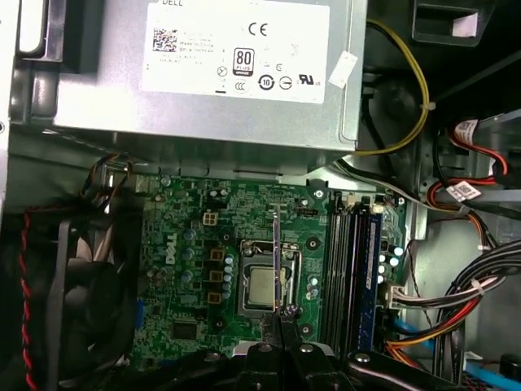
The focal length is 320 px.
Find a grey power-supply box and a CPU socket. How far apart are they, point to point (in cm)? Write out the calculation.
Grey power-supply box: at (221, 81), depth ≈ 13.7 cm
CPU socket: at (264, 285), depth ≈ 27.3 cm
Gap in the image plane ≈ 12.4 cm
Depth gap = 27.3 - 13.7 = 13.6 cm
Total distance = √(gap in the image plane² + depth gap²) = √(12.4² + 13.6²) = 18.4 cm
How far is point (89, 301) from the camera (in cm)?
16.4
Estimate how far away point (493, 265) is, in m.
0.227
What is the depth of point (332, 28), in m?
0.138
